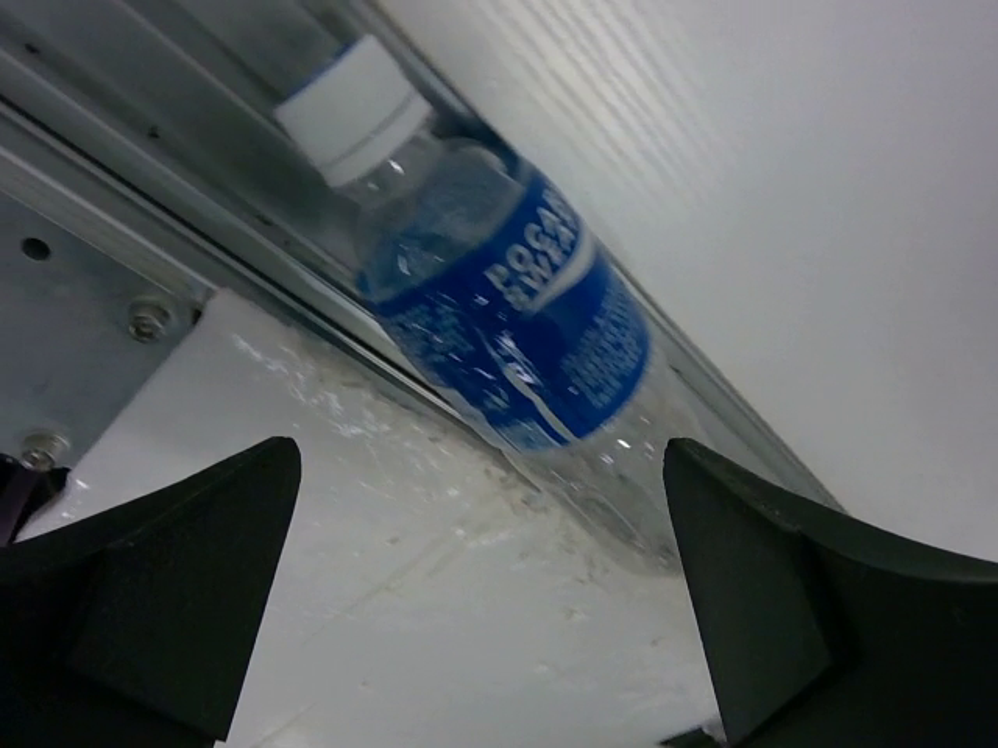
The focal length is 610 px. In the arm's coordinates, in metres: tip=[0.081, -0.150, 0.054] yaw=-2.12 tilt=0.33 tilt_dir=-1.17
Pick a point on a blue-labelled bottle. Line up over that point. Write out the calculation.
Blue-labelled bottle: at (487, 276)
Spot straight below the gripper: (469, 410)
Offset right in the picture ≈ 0.006 m
Offset up in the picture ≈ 0.039 m
Picture right, in the arm's axes = (cos(yaw), sin(yaw)) = (cos(-2.12), sin(-2.12)) = (-0.522, -0.853)
Picture up, in the arm's axes = (-sin(yaw), cos(yaw)) = (0.853, -0.522)
Move = offset right * picture right + offset up * picture up = 0.006 * (-0.522, -0.853) + 0.039 * (0.853, -0.522) = (0.030, -0.025) m
New position = tip + move = (0.081, -0.150) + (0.030, -0.025) = (0.111, -0.175) m
Length of the move = sqrt(0.030^2 + (-0.025)^2) = 0.039 m
Lined up already (within 0.02 m)? 0.039 >= 0.02, so no
